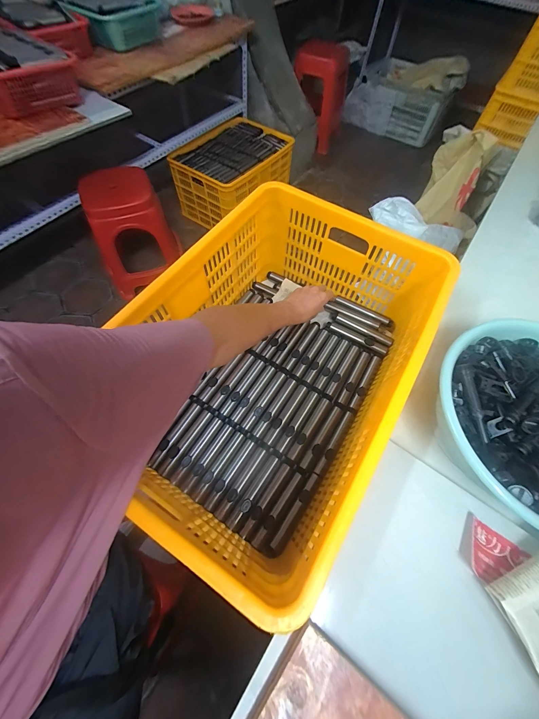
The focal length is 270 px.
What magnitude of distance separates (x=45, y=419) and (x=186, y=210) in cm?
164.8

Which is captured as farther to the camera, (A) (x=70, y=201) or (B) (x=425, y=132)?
(B) (x=425, y=132)

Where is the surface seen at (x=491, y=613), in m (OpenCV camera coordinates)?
(0.270, 0.308, 0.323)

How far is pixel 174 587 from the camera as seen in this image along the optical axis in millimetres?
575

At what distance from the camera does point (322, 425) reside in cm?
53.4

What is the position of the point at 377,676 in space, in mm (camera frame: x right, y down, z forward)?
(118, 346, 292)

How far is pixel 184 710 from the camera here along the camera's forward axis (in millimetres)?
684

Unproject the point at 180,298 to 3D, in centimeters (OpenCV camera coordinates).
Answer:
(-16.1, -11.1, 48.3)

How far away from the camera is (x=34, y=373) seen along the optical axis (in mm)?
170

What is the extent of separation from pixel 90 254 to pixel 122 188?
0.54 m

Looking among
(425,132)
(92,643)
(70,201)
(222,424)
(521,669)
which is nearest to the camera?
(521,669)

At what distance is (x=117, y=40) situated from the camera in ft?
3.39

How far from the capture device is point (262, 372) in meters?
0.57

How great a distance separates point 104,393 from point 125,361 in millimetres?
36

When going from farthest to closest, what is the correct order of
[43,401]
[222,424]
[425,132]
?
1. [425,132]
2. [222,424]
3. [43,401]

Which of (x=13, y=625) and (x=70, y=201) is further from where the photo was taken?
(x=70, y=201)

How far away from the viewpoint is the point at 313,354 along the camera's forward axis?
59.9 cm

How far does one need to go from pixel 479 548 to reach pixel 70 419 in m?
0.48

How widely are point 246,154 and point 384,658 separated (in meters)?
1.81

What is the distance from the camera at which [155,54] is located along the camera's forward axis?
1.08m

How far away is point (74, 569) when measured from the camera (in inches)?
10.49

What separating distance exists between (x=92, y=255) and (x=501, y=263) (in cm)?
172.1

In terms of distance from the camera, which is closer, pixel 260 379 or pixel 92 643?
pixel 92 643
